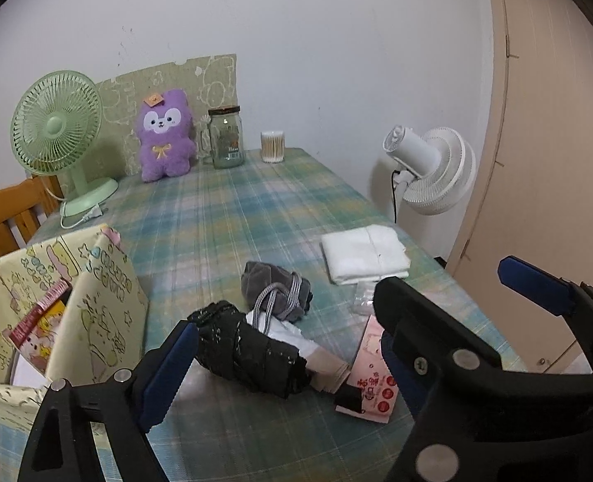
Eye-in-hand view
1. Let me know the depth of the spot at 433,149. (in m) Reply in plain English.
In this image, the depth of the spot at 433,149 is roughly 0.632 meters.
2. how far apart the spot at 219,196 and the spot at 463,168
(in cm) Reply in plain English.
The real-world distance between the spot at 219,196 and the spot at 463,168 is approximately 61.1 centimeters.
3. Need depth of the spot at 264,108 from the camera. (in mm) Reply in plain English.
The estimated depth of the spot at 264,108 from the camera is 616 millimeters.
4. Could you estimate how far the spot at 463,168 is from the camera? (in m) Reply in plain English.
The camera is separated from the spot at 463,168 by 0.557 meters.
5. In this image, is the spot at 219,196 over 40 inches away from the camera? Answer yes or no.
No.
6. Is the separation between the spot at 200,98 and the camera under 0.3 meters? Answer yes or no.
No.
